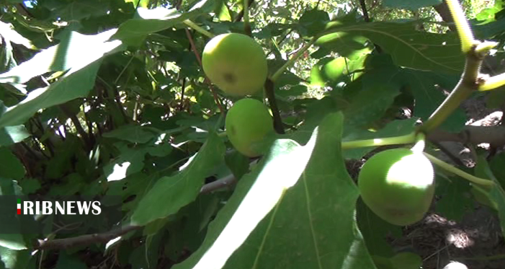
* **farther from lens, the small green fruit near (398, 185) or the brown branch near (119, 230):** The brown branch
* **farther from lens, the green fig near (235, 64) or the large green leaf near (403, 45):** The large green leaf
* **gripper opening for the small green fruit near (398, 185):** 0.045 meters
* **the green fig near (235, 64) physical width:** 0.047 meters
